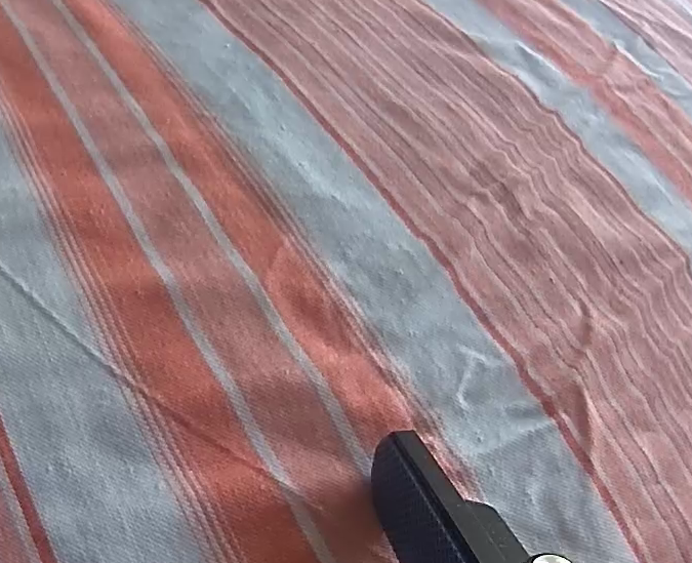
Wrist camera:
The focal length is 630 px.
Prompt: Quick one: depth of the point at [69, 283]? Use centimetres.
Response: The camera is 13.0cm from the point at [69, 283].

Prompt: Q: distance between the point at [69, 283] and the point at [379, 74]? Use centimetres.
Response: That's roughly 12.0cm.

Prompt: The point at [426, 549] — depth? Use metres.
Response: Estimated at 0.094m.

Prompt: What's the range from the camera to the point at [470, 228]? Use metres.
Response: Estimated at 0.166m.

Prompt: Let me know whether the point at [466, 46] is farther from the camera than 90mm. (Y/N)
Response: Y

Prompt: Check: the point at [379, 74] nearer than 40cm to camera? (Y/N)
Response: Y

